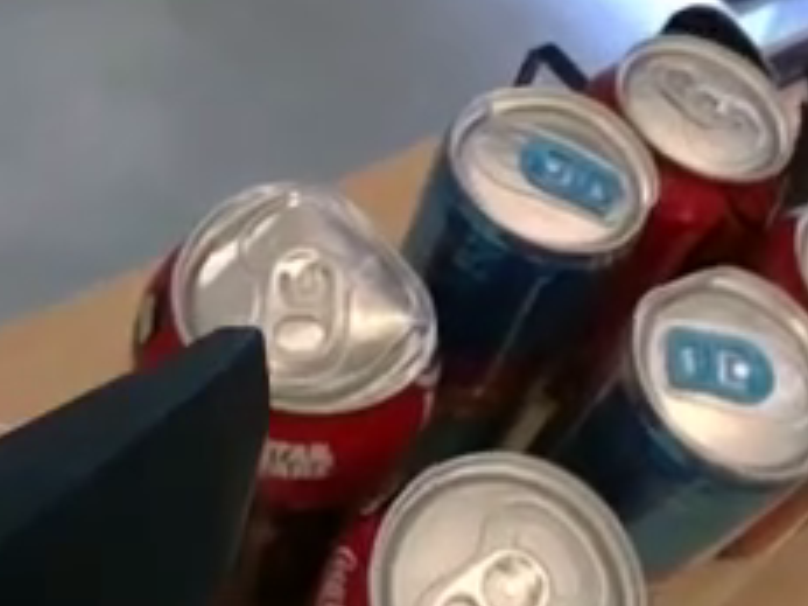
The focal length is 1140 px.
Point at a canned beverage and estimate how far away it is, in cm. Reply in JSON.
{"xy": [536, 201], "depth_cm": 25.8}
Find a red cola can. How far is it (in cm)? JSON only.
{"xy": [281, 267], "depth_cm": 23.1}
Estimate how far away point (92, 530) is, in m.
0.076
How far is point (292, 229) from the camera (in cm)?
23.8
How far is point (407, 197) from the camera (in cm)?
41.8
